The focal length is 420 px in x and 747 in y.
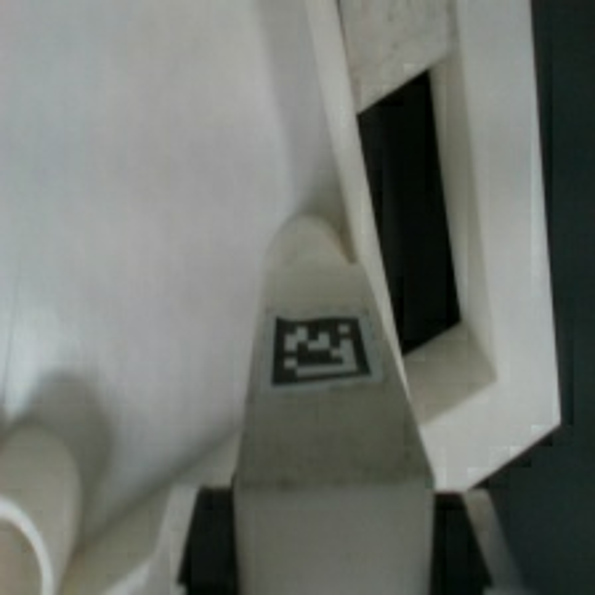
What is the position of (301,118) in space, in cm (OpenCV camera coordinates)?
(0.0, -3.4, 14.6)

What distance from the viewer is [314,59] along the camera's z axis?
0.143 m

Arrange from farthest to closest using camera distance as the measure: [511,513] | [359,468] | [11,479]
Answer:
[511,513], [11,479], [359,468]

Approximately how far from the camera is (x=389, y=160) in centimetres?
15.3

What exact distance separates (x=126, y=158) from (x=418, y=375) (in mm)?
114

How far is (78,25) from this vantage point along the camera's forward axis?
5.36 inches

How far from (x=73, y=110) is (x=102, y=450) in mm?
73

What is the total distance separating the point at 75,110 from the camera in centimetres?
14.1

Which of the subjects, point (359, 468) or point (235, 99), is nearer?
point (359, 468)

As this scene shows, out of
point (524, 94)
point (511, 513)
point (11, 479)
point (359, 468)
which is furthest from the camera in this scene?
point (511, 513)

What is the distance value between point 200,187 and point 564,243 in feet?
0.457

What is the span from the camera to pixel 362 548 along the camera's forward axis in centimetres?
6.4

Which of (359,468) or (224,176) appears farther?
(224,176)

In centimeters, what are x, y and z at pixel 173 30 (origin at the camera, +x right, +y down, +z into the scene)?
(-4.2, -4.9, 13.8)

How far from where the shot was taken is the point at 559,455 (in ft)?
0.601

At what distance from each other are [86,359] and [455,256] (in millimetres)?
141

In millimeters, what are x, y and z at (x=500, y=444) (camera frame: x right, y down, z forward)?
(69, 30, 146)

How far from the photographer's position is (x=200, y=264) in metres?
0.154

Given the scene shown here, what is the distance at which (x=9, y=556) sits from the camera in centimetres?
15.1

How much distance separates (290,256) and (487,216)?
62 millimetres

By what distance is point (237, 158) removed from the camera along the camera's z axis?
0.147 meters

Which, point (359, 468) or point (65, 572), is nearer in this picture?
point (359, 468)

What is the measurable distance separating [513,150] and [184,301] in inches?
4.49
